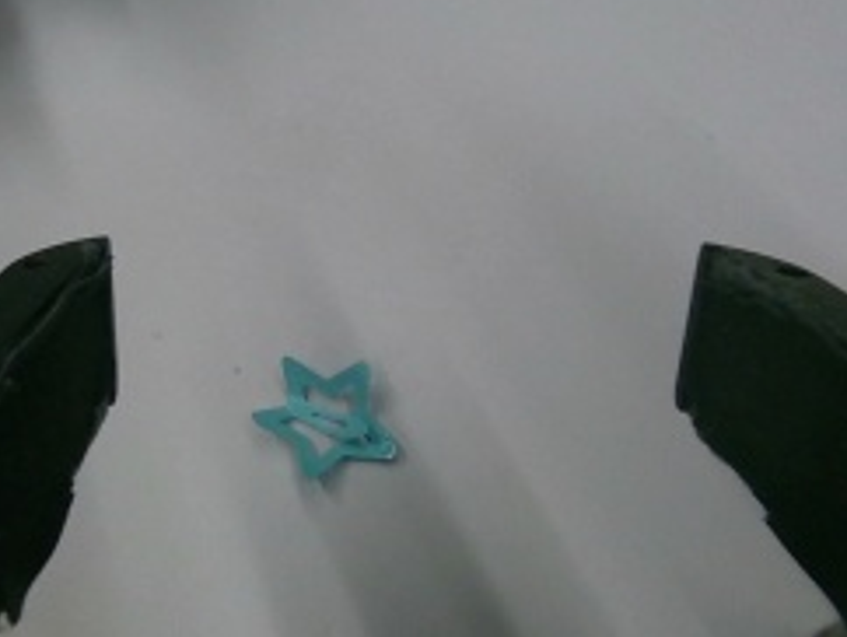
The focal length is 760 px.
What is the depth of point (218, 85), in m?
0.226
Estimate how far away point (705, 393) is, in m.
0.093
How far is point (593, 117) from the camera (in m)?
0.193
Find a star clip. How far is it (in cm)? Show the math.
Pixel: (327, 421)
Edge pixels: (307, 366), (336, 467)
Size in the image = √((336 - 307)² + (467 - 366)²) = 105 px
True size ≈ 2.2 cm
Distance = focal length · true size / size in the image = 760 · 2.2 / 105 = 15.9 cm
